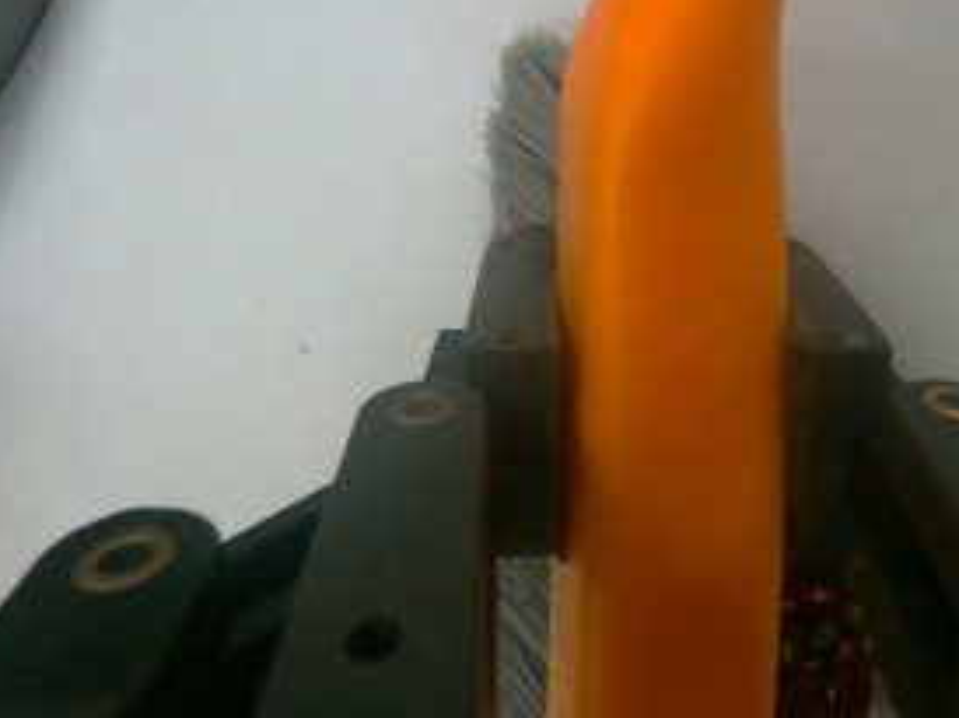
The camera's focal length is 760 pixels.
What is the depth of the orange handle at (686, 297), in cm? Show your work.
True size ≈ 2.3 cm
Opposite edges: (562, 290), (785, 303)
Apparent size = √((785 − 562)² + (303 − 290)²) = 223 px
Depth = focal length × true size ÷ apparent size = 760 × 2.3 ÷ 223 = 7.8 cm
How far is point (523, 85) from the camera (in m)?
0.139
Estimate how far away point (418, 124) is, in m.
0.152
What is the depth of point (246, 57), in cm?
17.6
